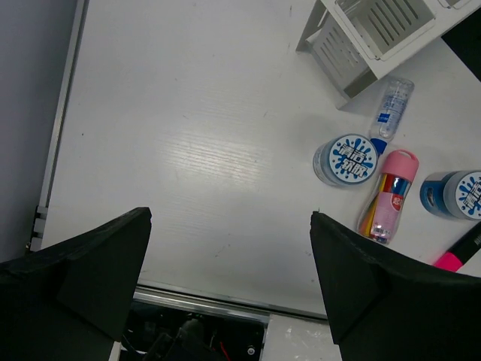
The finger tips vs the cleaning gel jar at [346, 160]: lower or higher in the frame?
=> lower
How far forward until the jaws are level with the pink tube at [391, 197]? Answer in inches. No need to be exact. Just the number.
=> 6
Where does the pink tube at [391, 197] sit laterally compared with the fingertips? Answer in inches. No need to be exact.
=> right by 8
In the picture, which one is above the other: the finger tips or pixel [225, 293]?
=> the finger tips
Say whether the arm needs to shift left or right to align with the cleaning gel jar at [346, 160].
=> right
